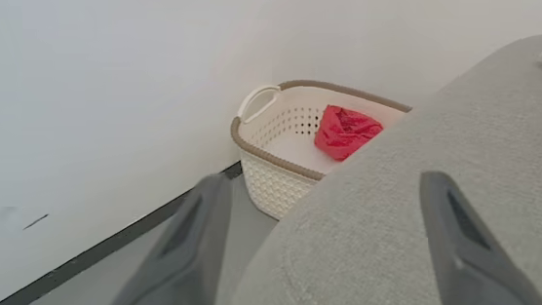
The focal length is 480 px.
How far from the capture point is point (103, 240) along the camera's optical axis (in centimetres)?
85.0

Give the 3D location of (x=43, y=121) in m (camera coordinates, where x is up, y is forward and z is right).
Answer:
(0.043, 0.684, -0.304)

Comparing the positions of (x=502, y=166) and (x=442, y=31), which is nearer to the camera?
(x=502, y=166)

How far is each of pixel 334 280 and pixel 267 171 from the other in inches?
18.44

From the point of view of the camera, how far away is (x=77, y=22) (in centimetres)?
64.5

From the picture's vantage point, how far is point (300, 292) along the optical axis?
297 millimetres

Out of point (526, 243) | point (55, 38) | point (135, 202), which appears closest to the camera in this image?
point (526, 243)

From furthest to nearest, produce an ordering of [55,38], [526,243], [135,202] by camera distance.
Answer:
[135,202], [55,38], [526,243]

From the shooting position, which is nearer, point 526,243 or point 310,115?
point 526,243

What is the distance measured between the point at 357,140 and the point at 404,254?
510 millimetres

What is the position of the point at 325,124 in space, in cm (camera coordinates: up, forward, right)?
(4.7, 81.6, 9.2)

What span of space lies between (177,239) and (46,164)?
0.69 m

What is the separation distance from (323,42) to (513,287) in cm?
92.9

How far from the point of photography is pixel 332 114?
81.9cm

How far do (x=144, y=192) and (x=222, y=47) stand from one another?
0.28 metres

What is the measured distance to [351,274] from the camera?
29.0 cm

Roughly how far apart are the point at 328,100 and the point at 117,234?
43.2cm

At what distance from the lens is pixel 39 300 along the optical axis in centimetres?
81.9

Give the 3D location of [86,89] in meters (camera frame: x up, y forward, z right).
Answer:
(0.089, 0.698, -0.255)

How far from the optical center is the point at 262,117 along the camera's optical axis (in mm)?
849

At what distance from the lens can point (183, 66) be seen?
0.78 metres

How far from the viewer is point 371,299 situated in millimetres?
275

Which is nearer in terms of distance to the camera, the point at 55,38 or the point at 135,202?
the point at 55,38
